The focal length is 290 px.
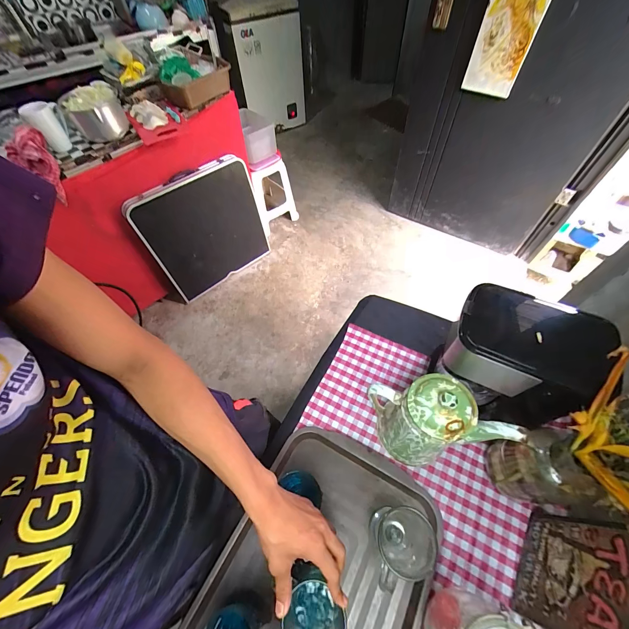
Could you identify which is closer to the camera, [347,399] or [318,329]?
[347,399]

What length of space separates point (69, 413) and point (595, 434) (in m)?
0.57

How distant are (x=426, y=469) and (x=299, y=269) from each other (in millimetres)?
1299

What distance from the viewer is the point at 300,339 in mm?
1438

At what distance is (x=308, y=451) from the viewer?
1.825 ft

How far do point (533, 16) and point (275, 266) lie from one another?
152.3cm

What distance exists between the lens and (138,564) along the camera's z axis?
11.53 inches

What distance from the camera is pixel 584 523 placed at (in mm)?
389

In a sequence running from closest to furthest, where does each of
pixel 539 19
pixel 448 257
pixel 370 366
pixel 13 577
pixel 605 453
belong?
pixel 13 577 → pixel 605 453 → pixel 370 366 → pixel 539 19 → pixel 448 257

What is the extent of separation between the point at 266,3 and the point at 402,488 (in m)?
2.15

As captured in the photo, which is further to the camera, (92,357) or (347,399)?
(347,399)

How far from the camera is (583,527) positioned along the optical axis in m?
0.39

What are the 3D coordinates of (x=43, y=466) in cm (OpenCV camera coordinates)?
(-23.2, 13.0, 24.5)

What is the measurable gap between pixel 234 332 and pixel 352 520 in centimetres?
108.8

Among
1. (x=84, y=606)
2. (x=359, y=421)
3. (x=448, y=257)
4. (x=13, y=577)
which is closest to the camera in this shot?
(x=13, y=577)

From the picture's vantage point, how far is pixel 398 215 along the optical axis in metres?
1.82

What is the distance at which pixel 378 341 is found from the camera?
26.62 inches

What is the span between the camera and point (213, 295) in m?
1.56

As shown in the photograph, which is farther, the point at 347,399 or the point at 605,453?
the point at 347,399

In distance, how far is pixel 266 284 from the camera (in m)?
1.60

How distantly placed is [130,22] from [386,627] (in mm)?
2176

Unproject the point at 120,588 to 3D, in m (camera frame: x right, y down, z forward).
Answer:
(-0.189, 0.267, 0.279)

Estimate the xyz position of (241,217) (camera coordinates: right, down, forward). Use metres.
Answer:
(-0.370, -0.491, 1.439)
